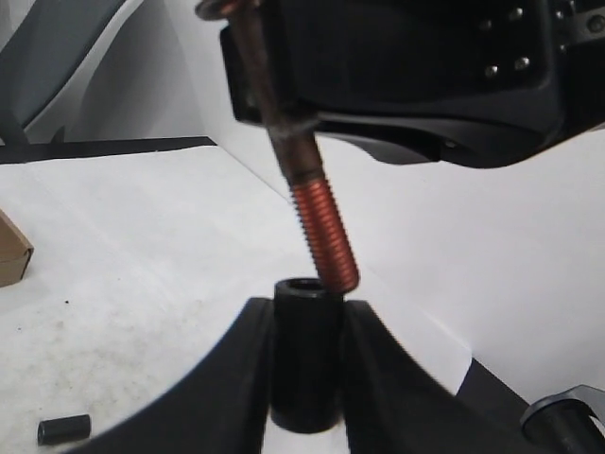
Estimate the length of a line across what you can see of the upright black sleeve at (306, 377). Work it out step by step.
True size ≈ 3.5 cm
Edges: (305, 433), (309, 278)
Size in the image = √((309 - 305)² + (433 - 278)²) = 155 px
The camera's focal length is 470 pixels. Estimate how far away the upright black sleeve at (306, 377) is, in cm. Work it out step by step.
Depth = focal length × true size / size in the image = 470 × 3.5 / 155 = 10.6 cm
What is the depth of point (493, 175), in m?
0.669
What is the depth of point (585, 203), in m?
0.617
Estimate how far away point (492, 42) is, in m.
0.116
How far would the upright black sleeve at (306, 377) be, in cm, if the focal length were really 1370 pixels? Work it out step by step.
Depth = focal length × true size / size in the image = 1370 × 3.5 / 155 = 30.9 cm
